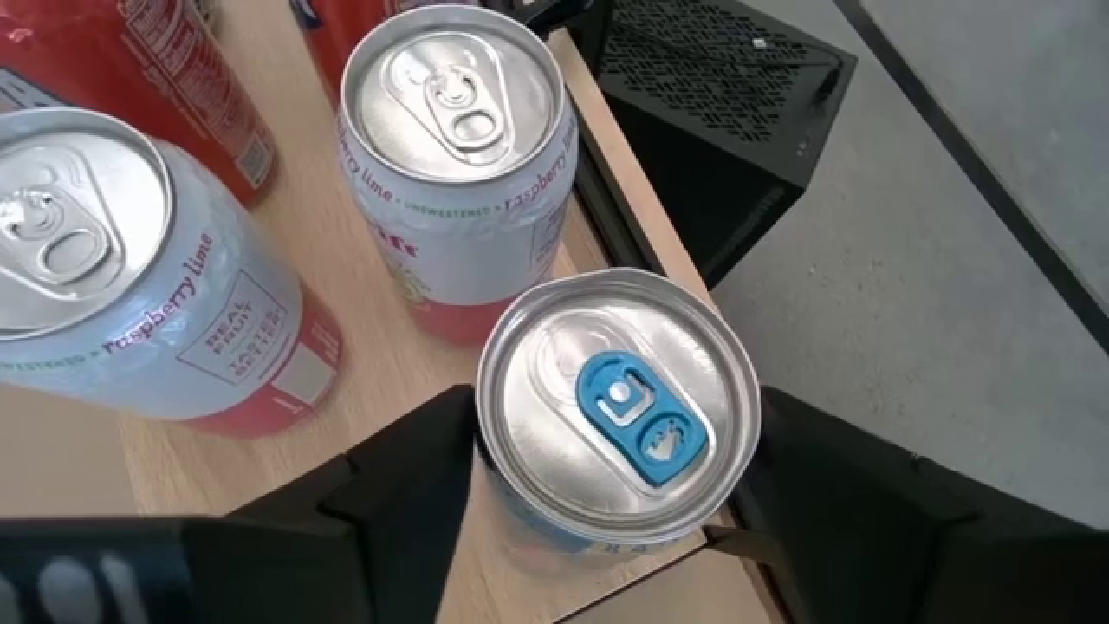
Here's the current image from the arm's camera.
Input: How much jaw opening does the canned beverage seen at (617, 387) require? Round it. Say it as you would aloud.
Output: five centimetres
Input: Find the distance between the canned beverage seen at (617, 387) and the camera. Round it. Say it as you would aloud.
Output: ten centimetres
Input: What is the depth value of the can seen at (167, 326)? Round it. Say it as you would aloud.
Output: twelve centimetres
